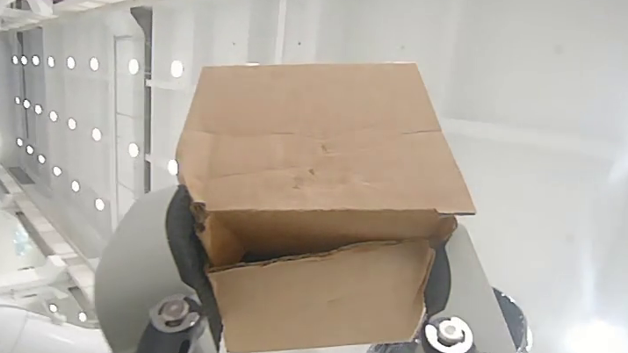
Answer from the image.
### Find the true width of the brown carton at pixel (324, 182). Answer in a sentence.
A grasp on the brown carton at pixel (324, 182) requires a jaw opening of about 7.2 cm.

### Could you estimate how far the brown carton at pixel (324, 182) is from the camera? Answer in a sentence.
Seen from the camera, the brown carton at pixel (324, 182) lies at a depth of 11.4 cm.

